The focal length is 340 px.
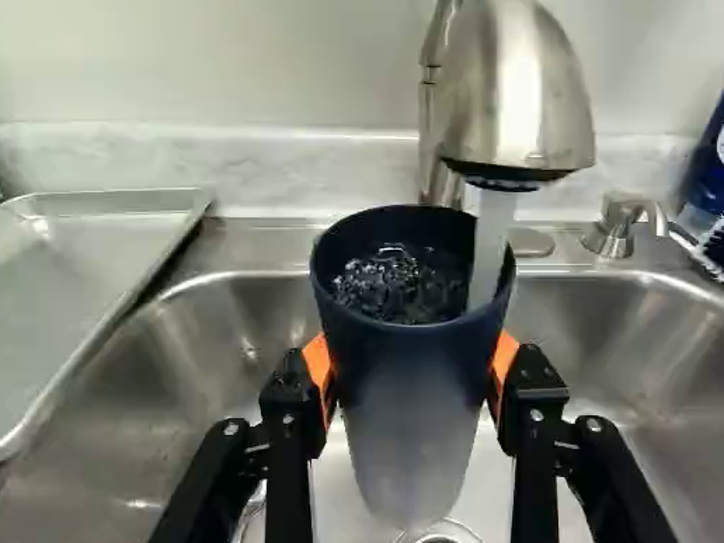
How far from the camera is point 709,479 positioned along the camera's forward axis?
0.27 meters

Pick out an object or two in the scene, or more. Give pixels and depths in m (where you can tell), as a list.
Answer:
- tap [515,90]: 0.092 m
- cup [417,442]
- sink [648,322]: 0.313 m

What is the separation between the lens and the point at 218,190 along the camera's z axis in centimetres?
43.0

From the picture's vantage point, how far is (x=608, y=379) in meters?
0.36

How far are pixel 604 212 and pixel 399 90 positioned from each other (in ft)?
0.86

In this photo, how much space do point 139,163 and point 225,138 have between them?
107 millimetres

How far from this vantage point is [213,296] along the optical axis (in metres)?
0.34

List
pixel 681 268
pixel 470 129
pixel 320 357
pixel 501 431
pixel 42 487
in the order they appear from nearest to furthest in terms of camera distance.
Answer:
pixel 470 129
pixel 501 431
pixel 320 357
pixel 42 487
pixel 681 268

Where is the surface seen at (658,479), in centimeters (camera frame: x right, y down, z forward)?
(31.9, 22.5, 31.7)

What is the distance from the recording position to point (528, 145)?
8.8 centimetres

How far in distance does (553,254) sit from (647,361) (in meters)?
0.16

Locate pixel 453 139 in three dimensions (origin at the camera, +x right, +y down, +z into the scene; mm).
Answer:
(28, -40, 99)

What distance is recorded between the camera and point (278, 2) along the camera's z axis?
0.34m

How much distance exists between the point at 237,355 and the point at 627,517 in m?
0.35

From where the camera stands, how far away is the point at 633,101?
0.35 meters

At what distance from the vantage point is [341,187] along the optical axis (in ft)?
1.36

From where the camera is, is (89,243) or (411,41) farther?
(89,243)
